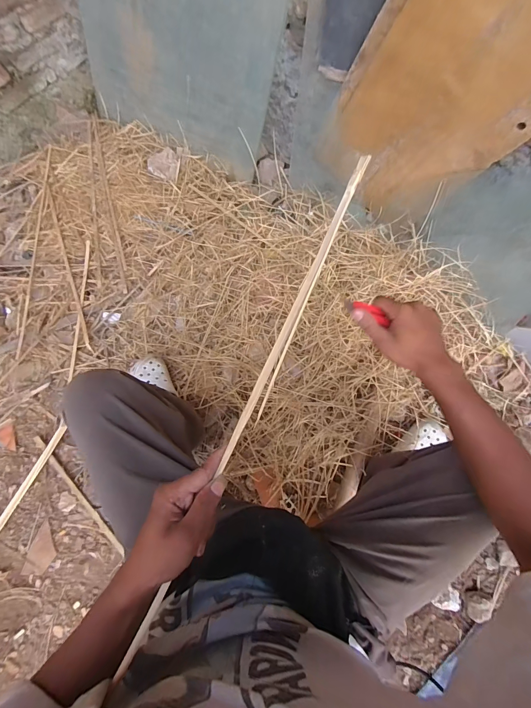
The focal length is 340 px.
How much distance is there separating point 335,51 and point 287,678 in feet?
3.723

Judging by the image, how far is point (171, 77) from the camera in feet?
3.362

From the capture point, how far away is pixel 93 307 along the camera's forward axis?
101.7 centimetres

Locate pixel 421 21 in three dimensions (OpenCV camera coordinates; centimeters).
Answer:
(30.7, -65.4, 66.3)

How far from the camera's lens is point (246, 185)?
1.124 meters

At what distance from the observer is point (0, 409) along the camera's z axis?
908 millimetres

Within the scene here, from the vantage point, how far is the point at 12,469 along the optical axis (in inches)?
35.35

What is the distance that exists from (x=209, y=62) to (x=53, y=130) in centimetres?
67.5

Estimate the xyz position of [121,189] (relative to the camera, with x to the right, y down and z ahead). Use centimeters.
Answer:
(-47.5, -54.2, 111.2)

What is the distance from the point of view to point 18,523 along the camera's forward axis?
2.784 feet

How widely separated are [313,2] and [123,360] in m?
1.002

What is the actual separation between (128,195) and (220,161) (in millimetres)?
328

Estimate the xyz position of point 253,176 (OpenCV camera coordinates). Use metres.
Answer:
(-0.039, -0.585, 1.110)

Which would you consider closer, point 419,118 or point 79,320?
point 419,118

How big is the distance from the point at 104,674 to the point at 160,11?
1379 mm

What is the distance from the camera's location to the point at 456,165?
2.774ft

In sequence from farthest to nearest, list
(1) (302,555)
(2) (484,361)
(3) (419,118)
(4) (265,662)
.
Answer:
(2) (484,361) → (3) (419,118) → (1) (302,555) → (4) (265,662)

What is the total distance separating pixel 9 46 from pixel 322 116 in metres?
0.988

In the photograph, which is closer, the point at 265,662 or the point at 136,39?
the point at 265,662

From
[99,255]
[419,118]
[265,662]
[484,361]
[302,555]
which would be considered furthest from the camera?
[99,255]

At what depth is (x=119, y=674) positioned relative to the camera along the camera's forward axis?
31.2cm

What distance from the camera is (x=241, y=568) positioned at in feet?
1.579

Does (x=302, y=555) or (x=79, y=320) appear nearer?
(x=302, y=555)
